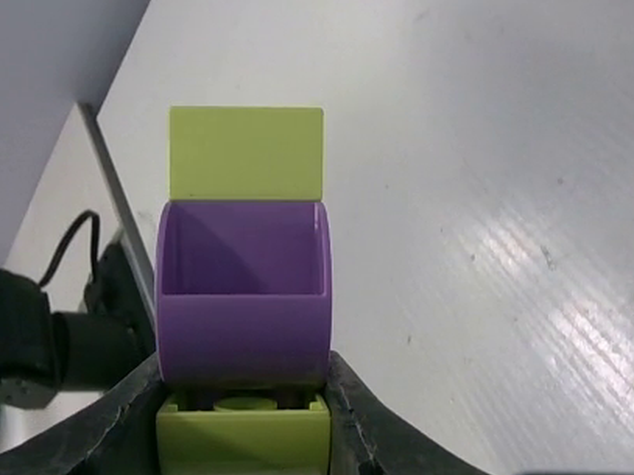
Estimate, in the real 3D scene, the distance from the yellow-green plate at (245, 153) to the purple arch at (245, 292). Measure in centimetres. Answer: 2.8 cm
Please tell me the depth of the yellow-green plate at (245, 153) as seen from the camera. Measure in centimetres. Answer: 12.6 cm
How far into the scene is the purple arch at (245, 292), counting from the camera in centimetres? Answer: 12.1 cm
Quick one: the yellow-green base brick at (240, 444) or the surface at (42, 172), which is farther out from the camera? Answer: The surface at (42, 172)
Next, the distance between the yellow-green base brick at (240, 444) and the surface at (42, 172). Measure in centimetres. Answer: 65.9 cm
